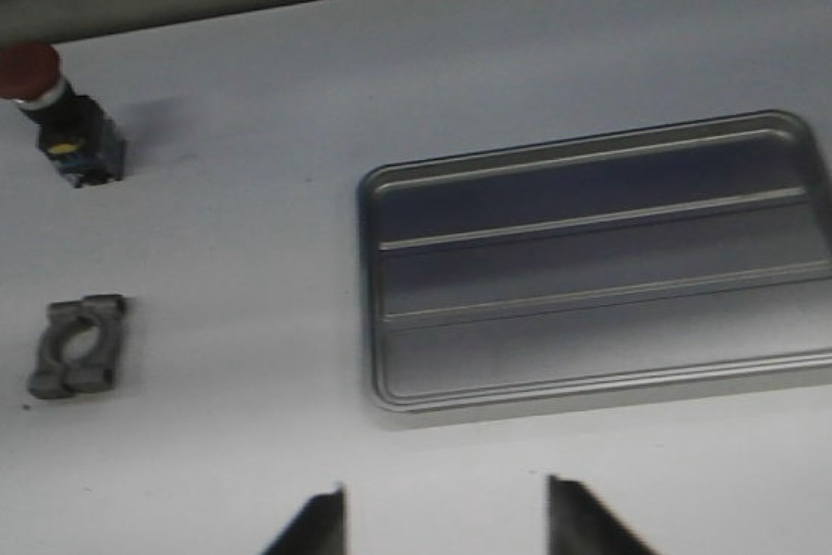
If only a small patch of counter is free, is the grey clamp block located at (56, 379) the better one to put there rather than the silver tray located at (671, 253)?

yes

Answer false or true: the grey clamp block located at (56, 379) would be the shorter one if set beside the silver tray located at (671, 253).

true

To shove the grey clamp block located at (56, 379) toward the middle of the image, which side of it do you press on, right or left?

left

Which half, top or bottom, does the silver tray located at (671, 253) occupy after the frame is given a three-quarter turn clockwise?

top

